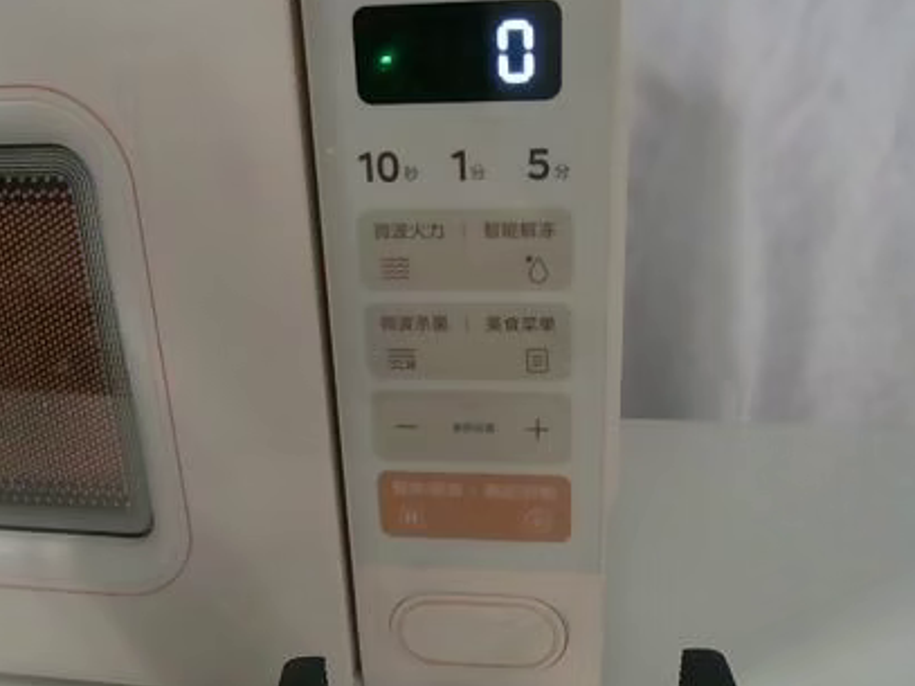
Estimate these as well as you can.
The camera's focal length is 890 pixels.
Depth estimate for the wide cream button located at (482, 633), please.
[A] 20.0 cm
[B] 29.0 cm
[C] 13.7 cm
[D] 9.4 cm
B
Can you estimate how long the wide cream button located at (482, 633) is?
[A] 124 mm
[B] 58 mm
B
